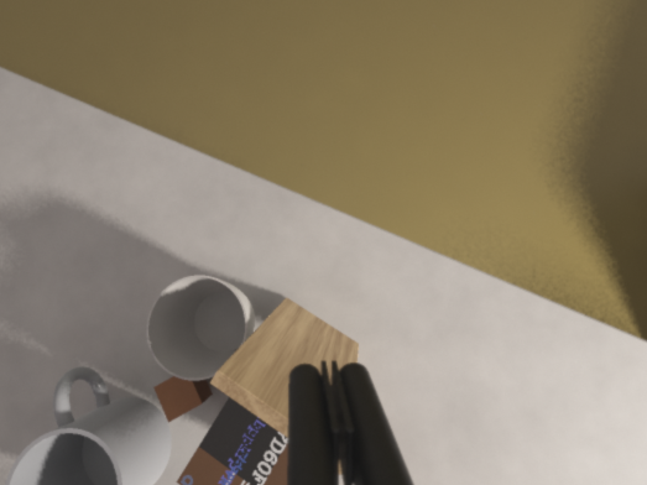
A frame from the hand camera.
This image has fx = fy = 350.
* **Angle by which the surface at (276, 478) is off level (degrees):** 0 deg
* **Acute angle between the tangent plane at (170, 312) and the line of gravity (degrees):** 4 deg
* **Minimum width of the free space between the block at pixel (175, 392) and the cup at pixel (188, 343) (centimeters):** 1 centimeter
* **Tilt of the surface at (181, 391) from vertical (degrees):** 90 deg
